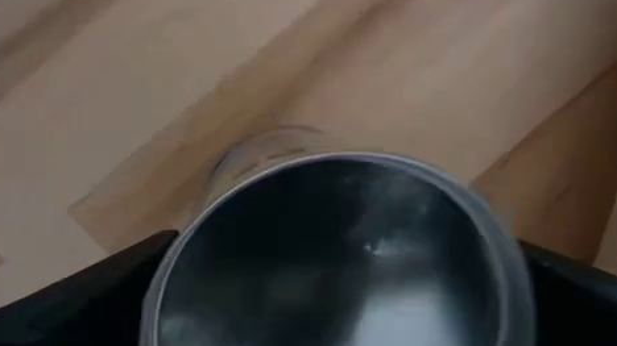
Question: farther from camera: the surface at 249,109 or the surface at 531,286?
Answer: The surface at 249,109 is further away.

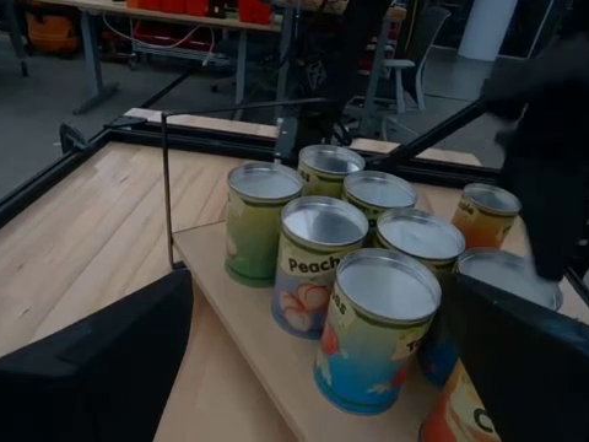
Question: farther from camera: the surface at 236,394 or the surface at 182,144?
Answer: The surface at 182,144 is further away.

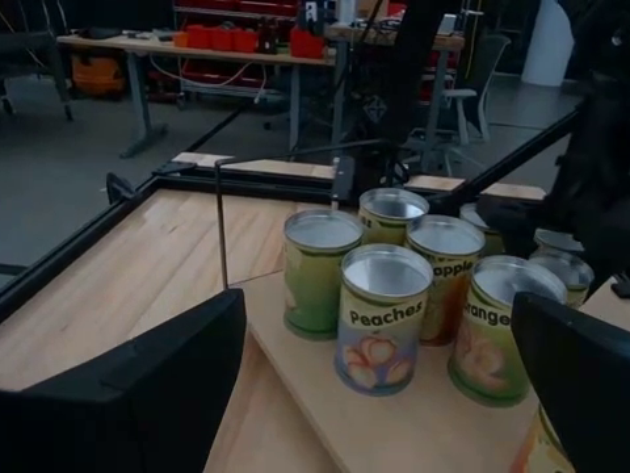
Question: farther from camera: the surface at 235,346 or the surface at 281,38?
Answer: The surface at 281,38 is further away.

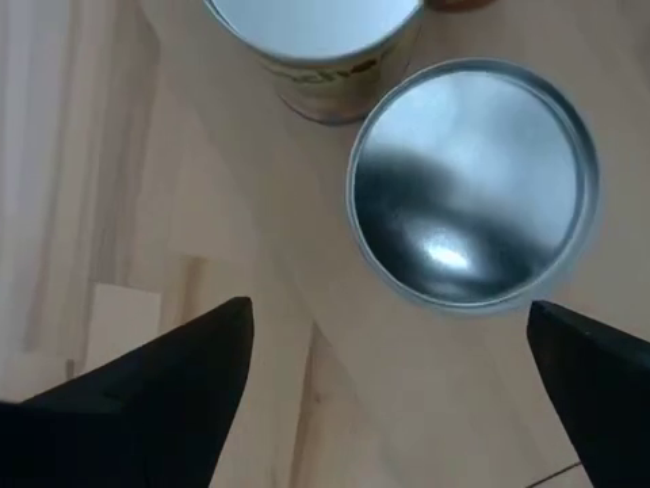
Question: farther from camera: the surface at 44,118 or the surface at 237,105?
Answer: The surface at 44,118 is further away.

